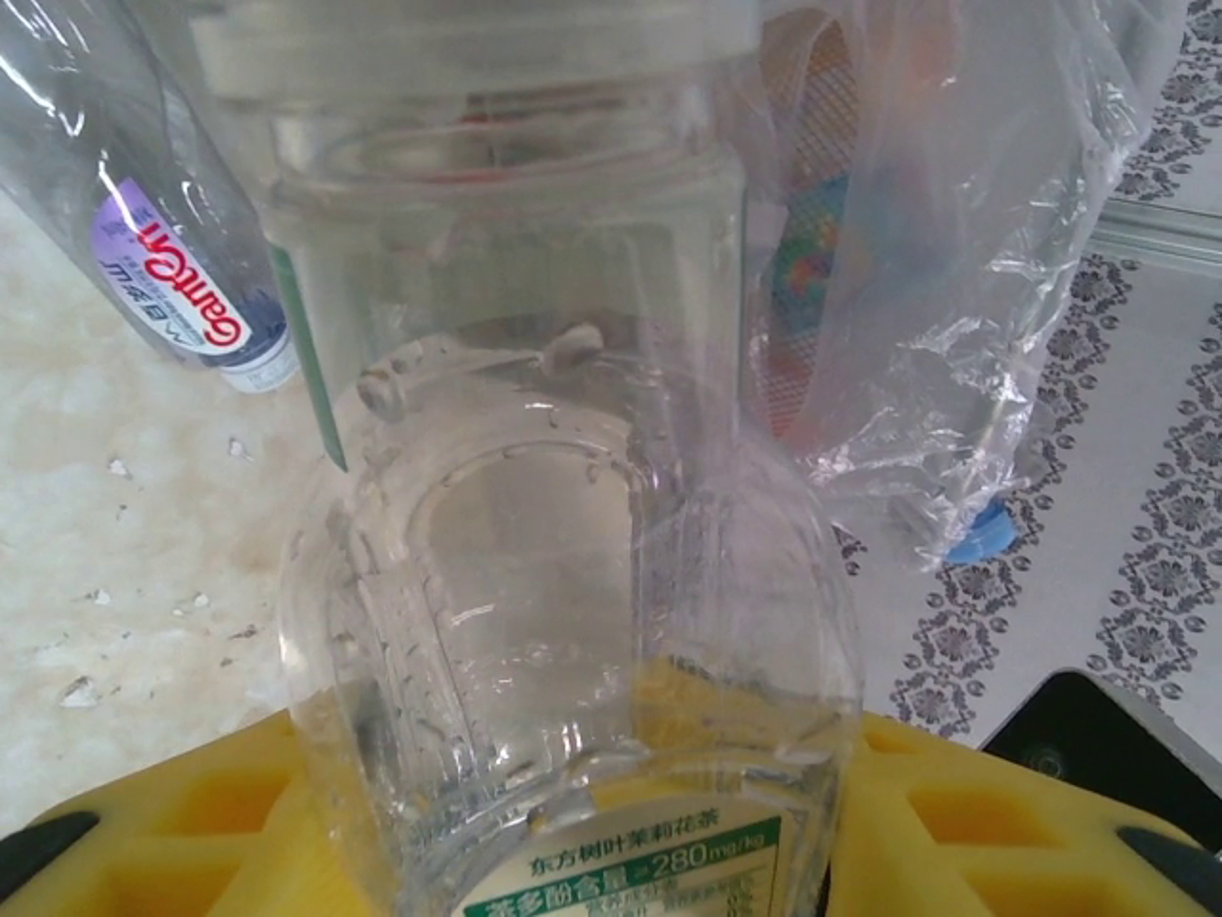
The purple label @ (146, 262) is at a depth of 21.6 cm.
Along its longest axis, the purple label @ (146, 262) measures 5.6 cm.
